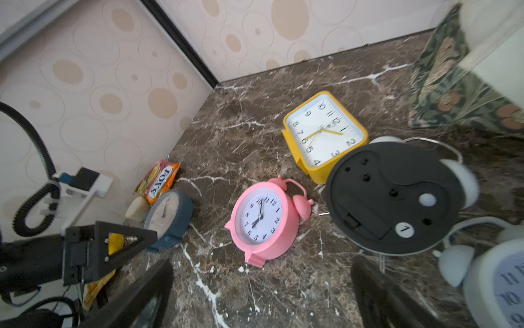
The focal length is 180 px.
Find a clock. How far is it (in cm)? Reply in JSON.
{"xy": [322, 132], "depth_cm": 30.9}
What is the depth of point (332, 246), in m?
0.24
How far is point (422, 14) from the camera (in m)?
0.36
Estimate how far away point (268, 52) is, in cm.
58.5
